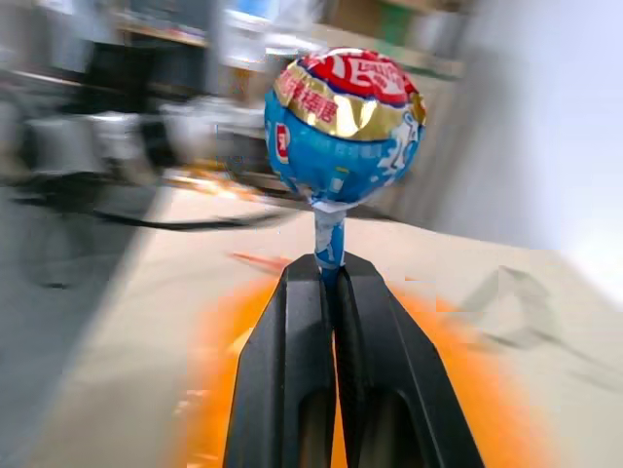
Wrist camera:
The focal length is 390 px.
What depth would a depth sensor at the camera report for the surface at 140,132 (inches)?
12.7
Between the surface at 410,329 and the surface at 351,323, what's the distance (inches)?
0.4
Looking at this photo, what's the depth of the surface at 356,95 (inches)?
3.0
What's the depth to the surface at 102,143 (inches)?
12.3
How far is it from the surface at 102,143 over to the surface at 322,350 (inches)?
12.3
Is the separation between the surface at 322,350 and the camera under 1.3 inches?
No.
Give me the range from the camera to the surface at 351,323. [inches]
2.8
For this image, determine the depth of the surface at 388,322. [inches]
2.7
